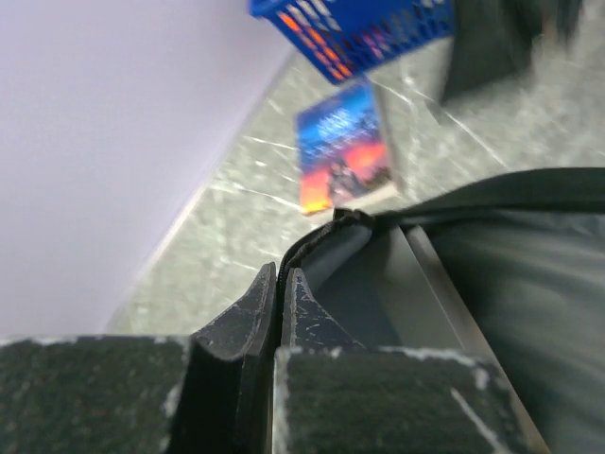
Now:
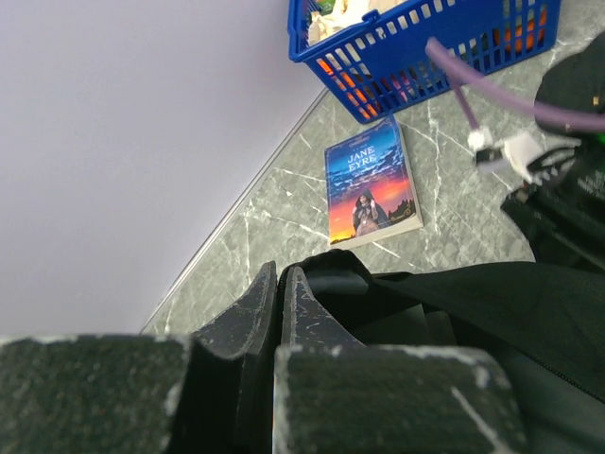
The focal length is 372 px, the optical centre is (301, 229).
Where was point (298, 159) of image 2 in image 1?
[267, 125]
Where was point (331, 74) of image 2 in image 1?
[297, 30]
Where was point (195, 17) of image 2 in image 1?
out of view
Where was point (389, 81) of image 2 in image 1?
[361, 37]
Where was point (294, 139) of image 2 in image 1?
[263, 104]
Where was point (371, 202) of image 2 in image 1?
[345, 170]
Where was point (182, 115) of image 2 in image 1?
[138, 82]
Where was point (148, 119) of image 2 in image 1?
[99, 88]
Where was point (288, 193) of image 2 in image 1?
[259, 163]
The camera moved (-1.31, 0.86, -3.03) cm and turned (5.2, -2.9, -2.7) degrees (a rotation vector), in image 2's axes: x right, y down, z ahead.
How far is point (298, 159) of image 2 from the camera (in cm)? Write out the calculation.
Same point in image 1: (267, 125)
Lens distortion: small
Without the rotation = (267, 125) rotated by (-5.2, 2.9, 2.7) degrees = (290, 160)
Parallax in x = 290 − 298 = -8 px, too small to triangulate
Depth by eye ≈ 77.2 cm
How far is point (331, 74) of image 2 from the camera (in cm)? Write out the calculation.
Same point in image 1: (297, 30)
Lens distortion: small
Without the rotation = (297, 30) rotated by (-5.2, 2.9, 2.7) degrees = (324, 72)
Parallax in x = 324 − 331 = -7 px, too small to triangulate
Depth by eye ≈ 60.2 cm
